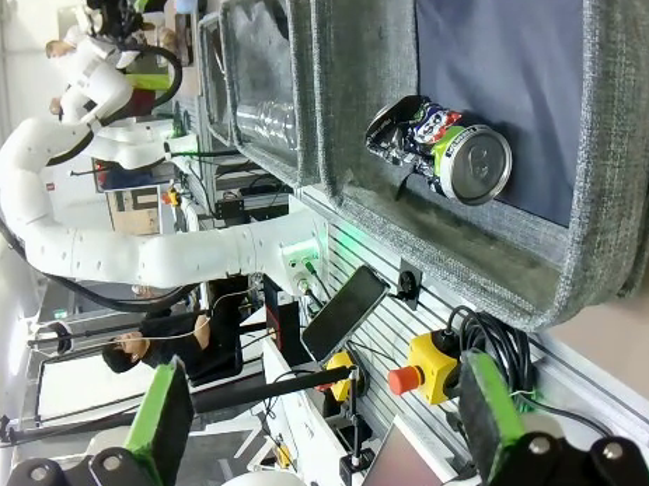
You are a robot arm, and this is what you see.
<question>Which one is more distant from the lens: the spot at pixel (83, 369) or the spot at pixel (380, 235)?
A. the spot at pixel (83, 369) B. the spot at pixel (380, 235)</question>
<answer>A</answer>
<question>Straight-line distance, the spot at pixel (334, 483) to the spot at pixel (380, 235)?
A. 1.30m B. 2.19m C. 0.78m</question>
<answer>C</answer>
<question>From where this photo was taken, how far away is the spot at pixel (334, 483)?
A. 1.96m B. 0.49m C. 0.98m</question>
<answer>C</answer>
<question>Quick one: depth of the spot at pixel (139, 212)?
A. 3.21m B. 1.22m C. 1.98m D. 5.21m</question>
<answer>A</answer>
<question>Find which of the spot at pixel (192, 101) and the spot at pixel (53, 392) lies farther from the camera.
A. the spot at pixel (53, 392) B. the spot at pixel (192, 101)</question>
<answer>A</answer>
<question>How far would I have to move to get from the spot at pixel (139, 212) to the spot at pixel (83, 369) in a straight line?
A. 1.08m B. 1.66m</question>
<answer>B</answer>
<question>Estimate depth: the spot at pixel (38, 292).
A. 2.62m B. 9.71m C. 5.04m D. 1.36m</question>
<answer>C</answer>
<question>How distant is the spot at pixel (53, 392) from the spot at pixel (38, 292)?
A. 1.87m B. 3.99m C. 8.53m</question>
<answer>A</answer>
